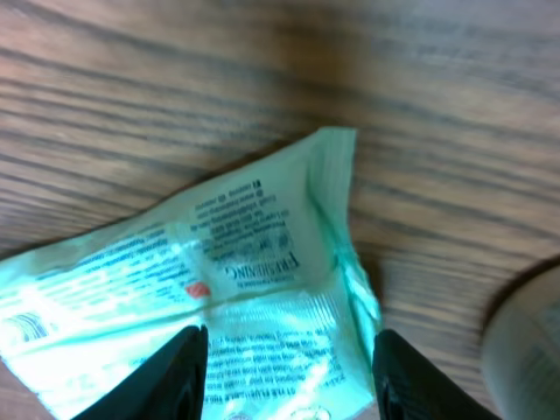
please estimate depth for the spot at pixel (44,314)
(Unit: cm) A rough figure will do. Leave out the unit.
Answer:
12
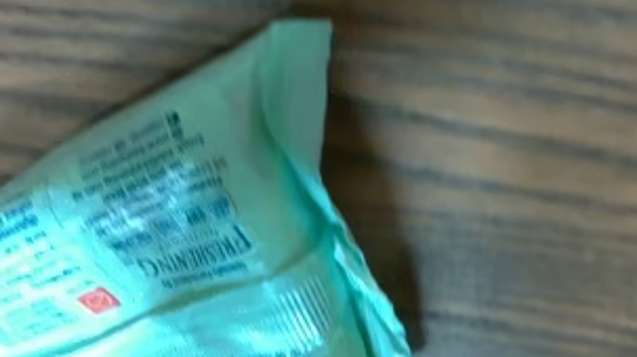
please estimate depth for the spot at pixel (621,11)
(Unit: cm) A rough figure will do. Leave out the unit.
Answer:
11
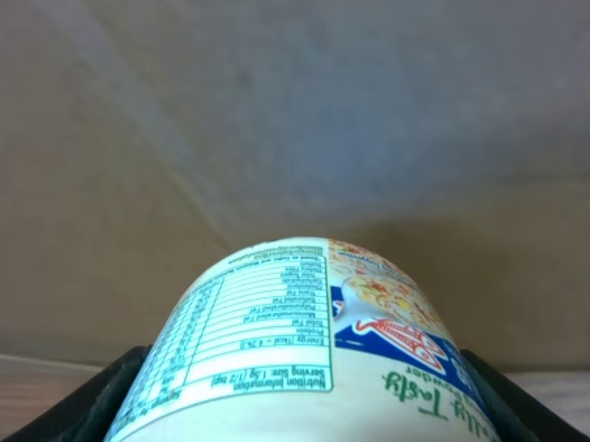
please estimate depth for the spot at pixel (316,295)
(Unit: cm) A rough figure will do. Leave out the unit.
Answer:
8
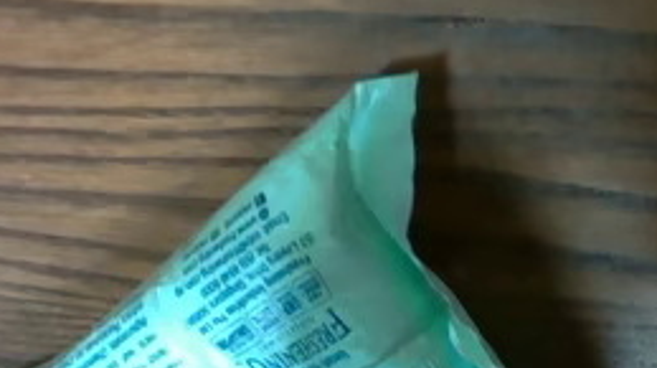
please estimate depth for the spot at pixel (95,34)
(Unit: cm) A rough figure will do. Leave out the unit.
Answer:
14
